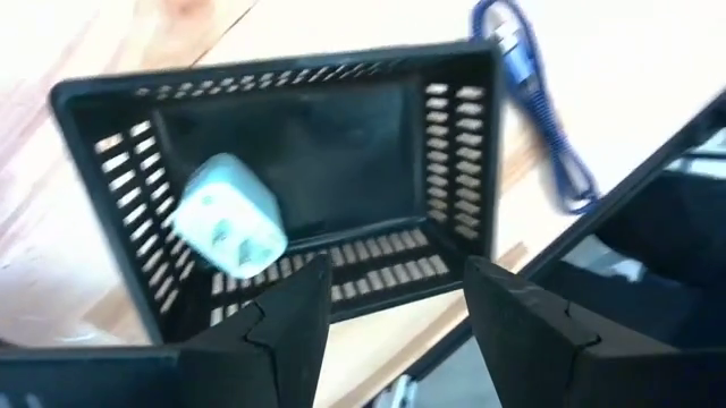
how far should the hand go to the side and up or down to be in front of the black bin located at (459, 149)
(Unit: cm) Spell it out.
=> Right: three centimetres, up: two centimetres
In the direction the gripper is pointing, how far off is the pale-blue cube? (Unit: cm) Spell it out.
=> Three centimetres
how far left or right do the fingers have to go to be in line with the pale-blue cube
(Unit: cm) Spell it out.
=> Left: six centimetres
Need depth of the black bin from the camera. (Unit: cm) Spell it out.
=> Seventeen centimetres
